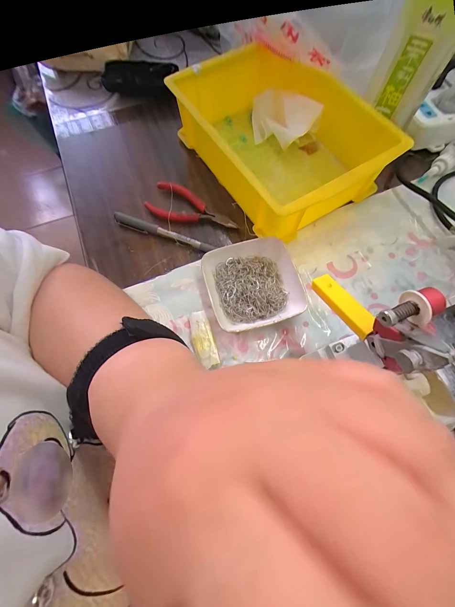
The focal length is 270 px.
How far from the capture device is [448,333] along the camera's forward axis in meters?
0.160

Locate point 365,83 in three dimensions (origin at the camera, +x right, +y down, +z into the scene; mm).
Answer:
(162, -258, 317)

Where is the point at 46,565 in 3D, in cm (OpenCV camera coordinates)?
(-7.6, 11.0, 11.4)

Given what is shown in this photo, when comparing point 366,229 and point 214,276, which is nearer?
point 214,276

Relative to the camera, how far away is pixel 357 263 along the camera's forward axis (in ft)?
1.037

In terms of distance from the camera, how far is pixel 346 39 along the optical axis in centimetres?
28.7

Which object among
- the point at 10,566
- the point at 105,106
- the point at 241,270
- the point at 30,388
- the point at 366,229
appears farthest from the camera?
the point at 105,106

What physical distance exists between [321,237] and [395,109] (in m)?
0.157

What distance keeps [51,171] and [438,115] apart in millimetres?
1463

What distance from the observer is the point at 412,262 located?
31.6 centimetres

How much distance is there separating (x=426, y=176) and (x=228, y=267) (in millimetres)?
287

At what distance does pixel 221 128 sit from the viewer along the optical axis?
0.390 meters

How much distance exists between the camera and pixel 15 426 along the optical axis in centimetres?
13.2

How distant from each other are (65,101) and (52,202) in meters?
1.233

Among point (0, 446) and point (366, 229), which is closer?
point (0, 446)

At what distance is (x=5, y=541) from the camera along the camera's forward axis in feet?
0.351

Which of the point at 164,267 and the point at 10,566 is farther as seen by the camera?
the point at 164,267

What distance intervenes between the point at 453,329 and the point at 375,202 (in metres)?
0.246

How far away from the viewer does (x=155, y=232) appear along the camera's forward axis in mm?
328

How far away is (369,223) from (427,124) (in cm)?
14.6

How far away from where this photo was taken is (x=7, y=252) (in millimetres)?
198

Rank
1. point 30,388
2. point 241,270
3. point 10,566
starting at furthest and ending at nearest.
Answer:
point 241,270
point 30,388
point 10,566

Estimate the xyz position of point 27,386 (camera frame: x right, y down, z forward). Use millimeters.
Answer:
(-108, 45, 147)
